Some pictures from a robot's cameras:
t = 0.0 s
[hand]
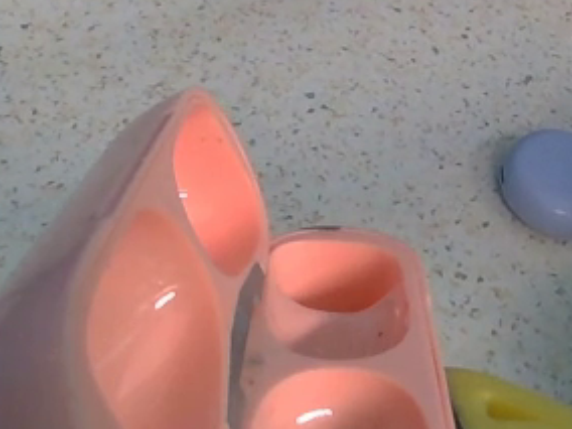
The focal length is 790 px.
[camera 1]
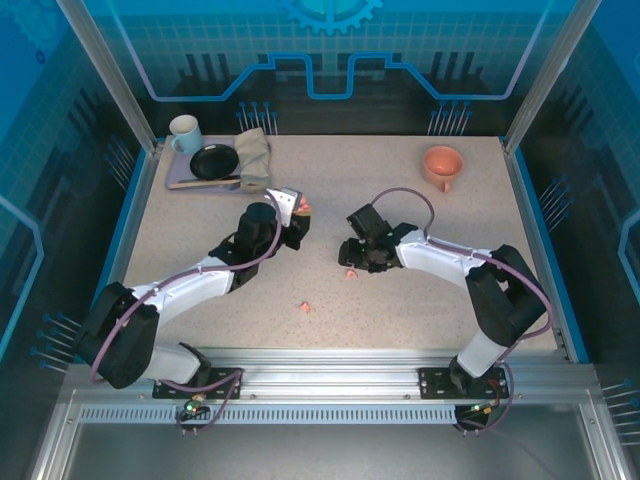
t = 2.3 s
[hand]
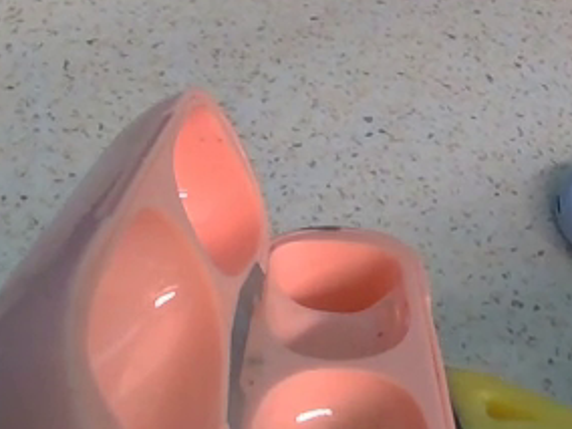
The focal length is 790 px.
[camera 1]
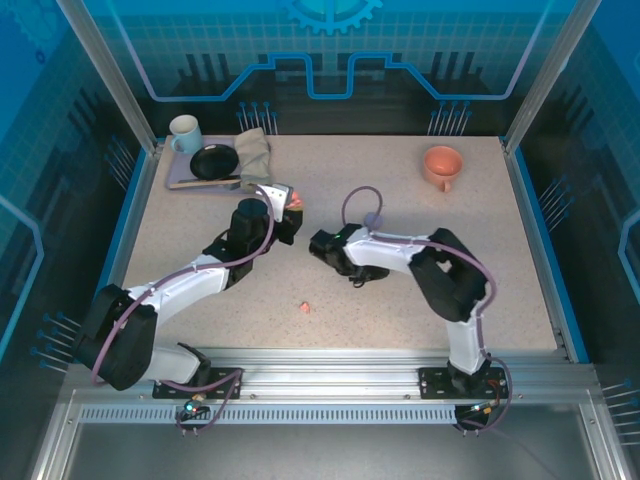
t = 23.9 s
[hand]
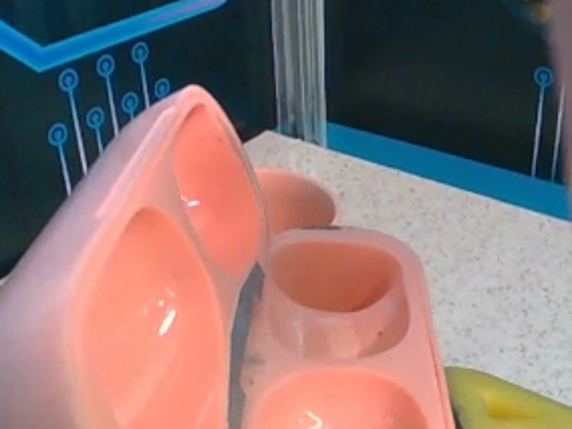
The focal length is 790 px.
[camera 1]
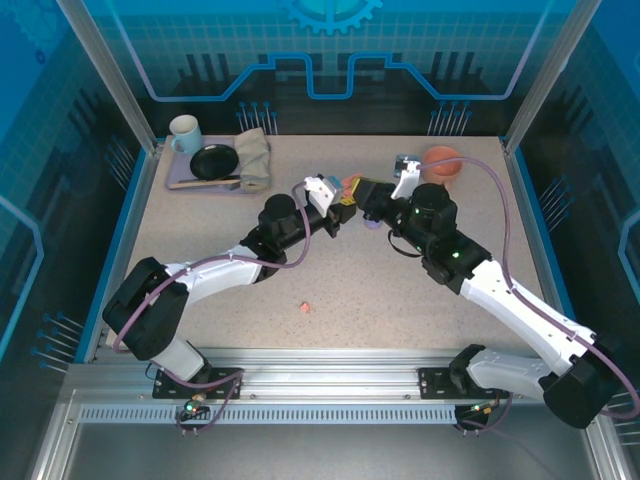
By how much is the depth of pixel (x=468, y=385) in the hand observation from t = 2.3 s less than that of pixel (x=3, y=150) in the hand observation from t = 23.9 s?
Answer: 495 mm.
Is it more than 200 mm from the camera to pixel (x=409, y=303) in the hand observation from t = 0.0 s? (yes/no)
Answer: No.
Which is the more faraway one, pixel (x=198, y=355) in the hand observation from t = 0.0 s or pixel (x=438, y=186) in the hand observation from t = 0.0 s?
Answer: Pixel (x=438, y=186) in the hand observation from t = 0.0 s.
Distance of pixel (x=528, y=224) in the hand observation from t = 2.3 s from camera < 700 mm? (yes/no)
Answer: Yes.
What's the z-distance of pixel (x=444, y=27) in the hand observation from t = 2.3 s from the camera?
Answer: 400 mm.
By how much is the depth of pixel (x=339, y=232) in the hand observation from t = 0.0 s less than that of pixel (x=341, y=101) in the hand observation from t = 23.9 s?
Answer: 712 mm.
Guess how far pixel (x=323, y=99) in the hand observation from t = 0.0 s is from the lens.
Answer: 351 mm.
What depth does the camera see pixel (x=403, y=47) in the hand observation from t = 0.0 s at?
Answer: 376 mm.
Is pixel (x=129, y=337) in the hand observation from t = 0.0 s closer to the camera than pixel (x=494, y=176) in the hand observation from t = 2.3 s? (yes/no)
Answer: Yes.
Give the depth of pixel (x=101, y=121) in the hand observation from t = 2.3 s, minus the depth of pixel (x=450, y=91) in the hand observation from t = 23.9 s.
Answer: -382 mm.
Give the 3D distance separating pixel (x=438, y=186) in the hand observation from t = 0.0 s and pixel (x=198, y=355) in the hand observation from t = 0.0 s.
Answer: 269 mm.
